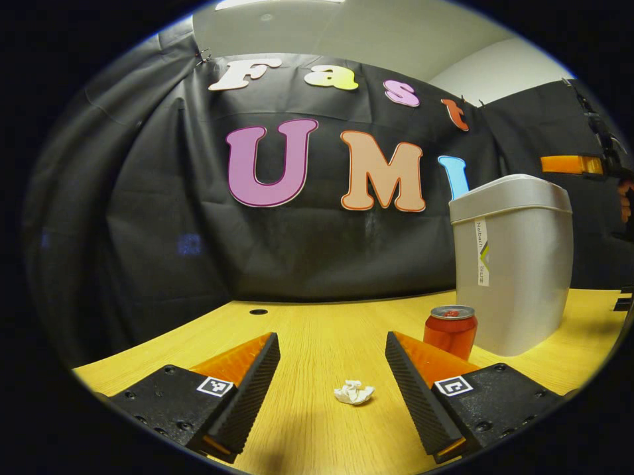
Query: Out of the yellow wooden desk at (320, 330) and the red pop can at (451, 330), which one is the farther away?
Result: The yellow wooden desk is further.
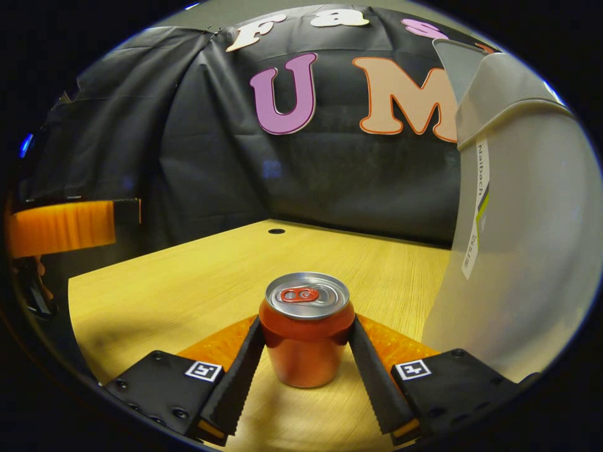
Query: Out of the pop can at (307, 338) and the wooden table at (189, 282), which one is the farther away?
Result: The wooden table is further.
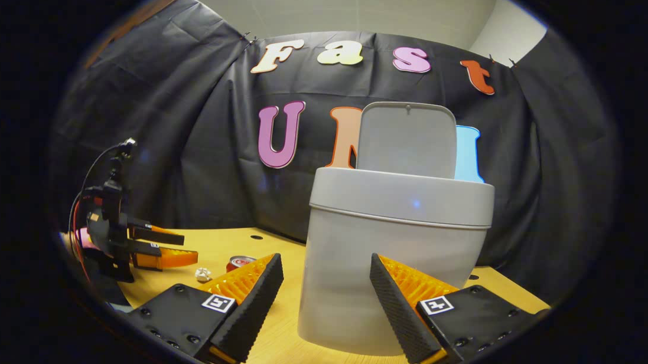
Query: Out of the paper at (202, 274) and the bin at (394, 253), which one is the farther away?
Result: The paper is further.
